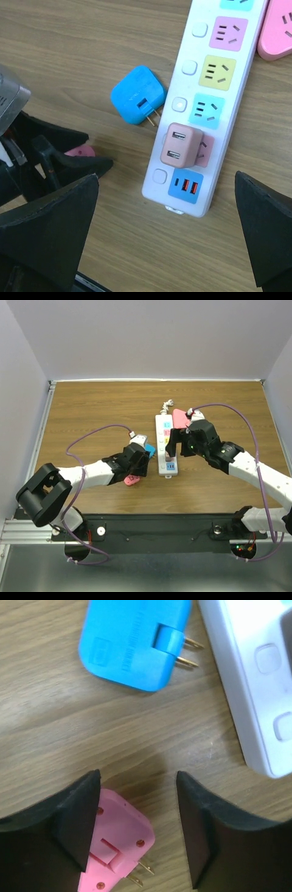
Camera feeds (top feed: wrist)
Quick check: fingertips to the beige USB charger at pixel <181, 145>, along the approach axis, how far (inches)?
2.4 in

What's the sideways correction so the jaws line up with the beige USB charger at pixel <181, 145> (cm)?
right 1.2 cm

